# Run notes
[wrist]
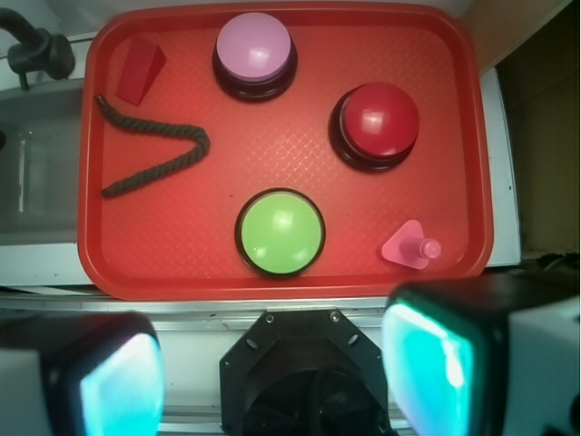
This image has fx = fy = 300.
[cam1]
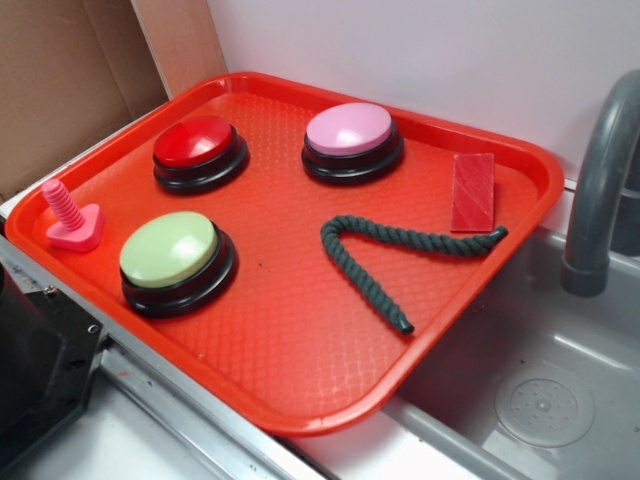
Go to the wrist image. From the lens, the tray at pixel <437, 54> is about 30.7 centimeters away.
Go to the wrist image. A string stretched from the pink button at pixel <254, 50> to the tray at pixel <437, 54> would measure 19.8 centimeters.
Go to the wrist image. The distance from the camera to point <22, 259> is 29.0 centimeters.
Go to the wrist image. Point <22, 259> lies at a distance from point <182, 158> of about 19.9 centimeters.
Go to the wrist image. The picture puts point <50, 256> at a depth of 29.1 centimeters.
